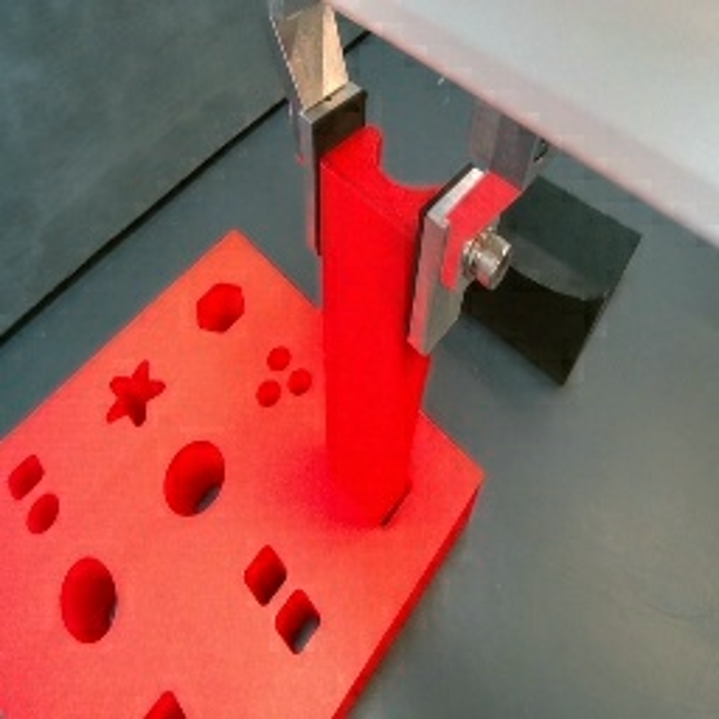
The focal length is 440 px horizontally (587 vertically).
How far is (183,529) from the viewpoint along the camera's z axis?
236 mm

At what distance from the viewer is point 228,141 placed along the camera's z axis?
46.6 cm

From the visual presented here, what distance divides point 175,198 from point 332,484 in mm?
305

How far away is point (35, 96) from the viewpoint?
368 millimetres

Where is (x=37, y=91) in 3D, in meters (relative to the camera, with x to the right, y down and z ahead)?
(-0.265, -0.173, 0.369)

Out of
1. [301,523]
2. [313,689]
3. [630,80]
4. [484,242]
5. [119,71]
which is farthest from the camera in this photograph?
[119,71]

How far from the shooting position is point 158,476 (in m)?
0.250

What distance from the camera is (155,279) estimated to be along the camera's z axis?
38.6 cm

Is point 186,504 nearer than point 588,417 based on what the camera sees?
Yes

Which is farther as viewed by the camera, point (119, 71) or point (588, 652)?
point (119, 71)

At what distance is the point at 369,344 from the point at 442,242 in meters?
0.050

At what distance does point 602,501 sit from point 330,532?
177mm

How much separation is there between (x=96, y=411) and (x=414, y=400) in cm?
20.8

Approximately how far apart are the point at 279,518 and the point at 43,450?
15.1 centimetres

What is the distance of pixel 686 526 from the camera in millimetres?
267

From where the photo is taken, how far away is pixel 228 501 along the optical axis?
24.2 centimetres

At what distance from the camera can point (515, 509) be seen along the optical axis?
279 millimetres

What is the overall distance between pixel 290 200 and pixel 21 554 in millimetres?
293

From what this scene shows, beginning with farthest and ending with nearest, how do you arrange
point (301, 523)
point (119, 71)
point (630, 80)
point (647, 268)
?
point (119, 71) > point (647, 268) > point (301, 523) > point (630, 80)

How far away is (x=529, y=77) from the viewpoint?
0.069m

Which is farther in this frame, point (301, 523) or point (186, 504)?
point (186, 504)

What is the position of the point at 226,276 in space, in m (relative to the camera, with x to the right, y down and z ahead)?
(-0.089, -0.046, 0.312)

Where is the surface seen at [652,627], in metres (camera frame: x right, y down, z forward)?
(0.170, 0.112, 0.245)
